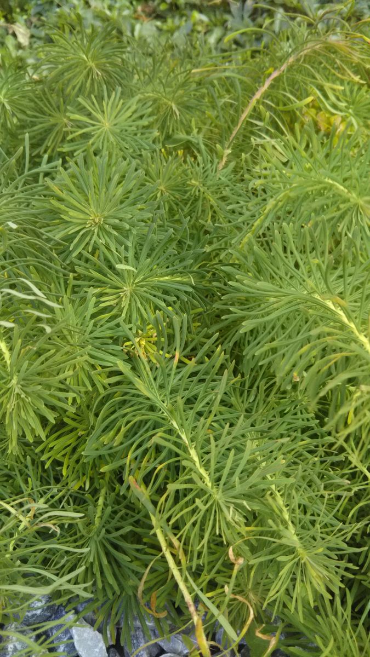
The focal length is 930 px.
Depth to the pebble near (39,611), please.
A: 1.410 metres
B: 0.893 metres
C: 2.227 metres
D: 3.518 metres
B: 0.893 metres
